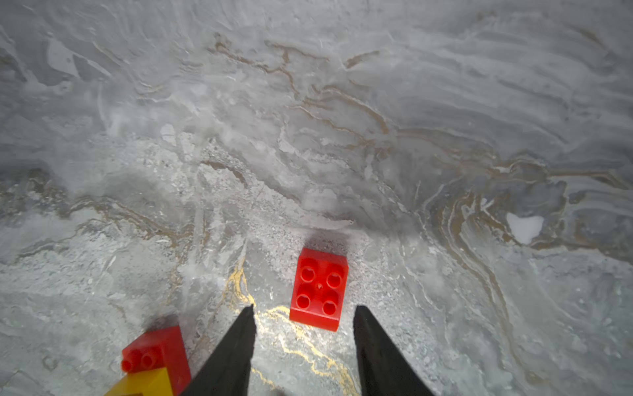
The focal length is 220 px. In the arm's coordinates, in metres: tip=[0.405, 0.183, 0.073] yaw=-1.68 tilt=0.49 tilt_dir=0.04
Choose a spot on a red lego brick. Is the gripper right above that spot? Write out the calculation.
Red lego brick: at (321, 268)
Where the gripper would land: (314, 282)
Error right in the picture ~ 0.005 m
Error up in the picture ~ 0.008 m
Picture right, in the arm's axes = (cos(yaw), sin(yaw)) = (cos(-1.68), sin(-1.68)) = (-0.109, -0.994)
Picture up, in the arm's axes = (-sin(yaw), cos(yaw)) = (0.994, -0.109)
Move = error right * picture right + error up * picture up = 0.005 * (-0.109, -0.994) + 0.008 * (0.994, -0.109) = (0.007, -0.006) m
Goal = tip + move = (0.405, 0.183) + (0.007, -0.006) = (0.412, 0.177) m
Distance to move = sqrt(0.007**2 + (-0.006)**2) = 0.009 m
Lined up (within 0.02 m)? 0.009 < 0.02, so yes
